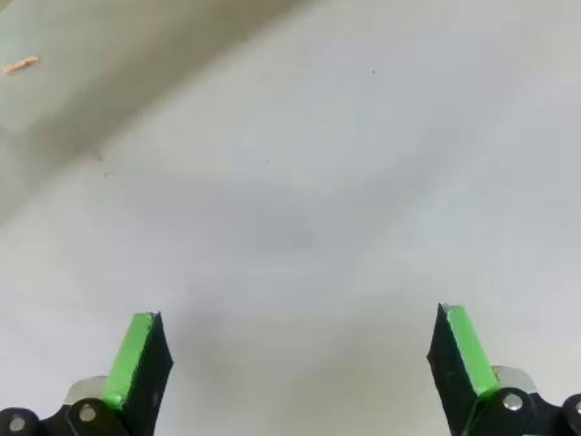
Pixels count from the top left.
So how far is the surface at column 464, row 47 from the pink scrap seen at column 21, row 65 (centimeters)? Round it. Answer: 27
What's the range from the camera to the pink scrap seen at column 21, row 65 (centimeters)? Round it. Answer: 26
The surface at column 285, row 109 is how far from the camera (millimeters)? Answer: 242
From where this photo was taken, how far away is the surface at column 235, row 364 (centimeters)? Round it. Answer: 24
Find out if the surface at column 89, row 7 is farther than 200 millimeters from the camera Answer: yes
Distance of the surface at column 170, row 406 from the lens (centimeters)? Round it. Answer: 24
